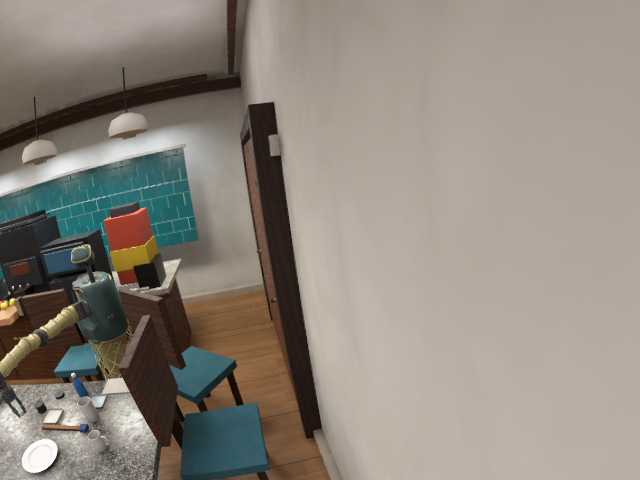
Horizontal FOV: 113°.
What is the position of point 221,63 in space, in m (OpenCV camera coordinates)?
(-1.212, -2.172, 3.461)

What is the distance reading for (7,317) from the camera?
2.070m

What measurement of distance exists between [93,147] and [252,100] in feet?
9.248

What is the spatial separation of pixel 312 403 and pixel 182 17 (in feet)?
9.933

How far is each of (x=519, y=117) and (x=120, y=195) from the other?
14.164 ft

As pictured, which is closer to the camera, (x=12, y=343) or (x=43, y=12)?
(x=43, y=12)

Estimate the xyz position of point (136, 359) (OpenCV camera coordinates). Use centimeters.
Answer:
(-79.5, 51.7, 118.5)

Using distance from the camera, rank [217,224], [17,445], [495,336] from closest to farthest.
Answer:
[495,336]
[17,445]
[217,224]

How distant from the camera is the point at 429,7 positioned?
29.1cm

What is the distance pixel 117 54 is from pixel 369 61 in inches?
120.40

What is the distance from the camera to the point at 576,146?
0.588ft

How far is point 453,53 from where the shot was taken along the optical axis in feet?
0.929

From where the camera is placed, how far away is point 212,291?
466.0 cm

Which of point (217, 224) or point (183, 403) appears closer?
point (183, 403)

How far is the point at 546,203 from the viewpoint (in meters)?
0.221

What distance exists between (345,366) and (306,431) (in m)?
1.411

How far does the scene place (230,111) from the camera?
4.139m

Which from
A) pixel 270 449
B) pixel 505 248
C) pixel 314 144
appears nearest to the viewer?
pixel 505 248

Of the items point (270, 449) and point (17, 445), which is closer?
point (17, 445)

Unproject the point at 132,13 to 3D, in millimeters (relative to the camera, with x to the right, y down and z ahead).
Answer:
(-1345, -1624, 1651)

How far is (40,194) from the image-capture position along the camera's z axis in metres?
3.204

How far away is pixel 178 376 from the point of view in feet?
6.933

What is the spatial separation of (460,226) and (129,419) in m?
1.868
